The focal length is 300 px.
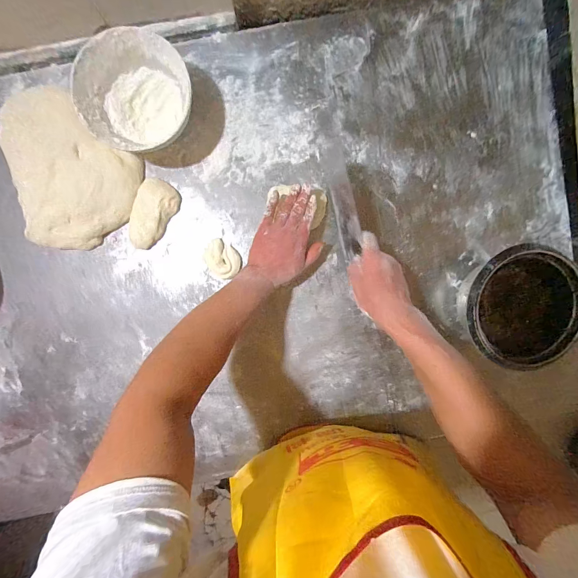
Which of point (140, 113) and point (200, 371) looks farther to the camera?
point (140, 113)

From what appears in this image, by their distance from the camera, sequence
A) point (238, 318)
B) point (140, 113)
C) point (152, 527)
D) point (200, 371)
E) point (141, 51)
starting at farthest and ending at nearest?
point (140, 113)
point (141, 51)
point (238, 318)
point (200, 371)
point (152, 527)

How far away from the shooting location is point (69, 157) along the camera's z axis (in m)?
0.476

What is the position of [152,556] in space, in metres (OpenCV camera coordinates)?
(-0.094, 0.185, 0.207)

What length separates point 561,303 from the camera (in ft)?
1.615

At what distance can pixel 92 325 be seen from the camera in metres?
0.535

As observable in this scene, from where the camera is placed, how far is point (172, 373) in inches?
11.94

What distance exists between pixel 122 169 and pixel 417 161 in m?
0.506

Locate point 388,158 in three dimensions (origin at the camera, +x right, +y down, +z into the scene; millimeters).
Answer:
(175, -230, 527)

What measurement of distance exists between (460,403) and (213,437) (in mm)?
424

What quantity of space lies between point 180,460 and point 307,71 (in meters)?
0.597

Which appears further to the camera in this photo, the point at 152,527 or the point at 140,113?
the point at 140,113

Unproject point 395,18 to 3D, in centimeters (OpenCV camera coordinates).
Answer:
(18.3, -46.5, 51.4)

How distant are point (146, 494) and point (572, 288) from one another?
627 millimetres

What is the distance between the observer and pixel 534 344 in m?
0.514

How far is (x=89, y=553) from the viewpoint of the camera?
20.0 centimetres

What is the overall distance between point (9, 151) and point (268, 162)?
0.414 meters

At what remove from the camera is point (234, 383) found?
54.8 centimetres

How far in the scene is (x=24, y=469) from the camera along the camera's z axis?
56.1 centimetres

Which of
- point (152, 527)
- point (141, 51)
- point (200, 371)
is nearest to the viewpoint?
point (152, 527)

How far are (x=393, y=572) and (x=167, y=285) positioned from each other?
479 mm

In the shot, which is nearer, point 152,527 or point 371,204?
point 152,527

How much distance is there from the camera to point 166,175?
1.689 feet
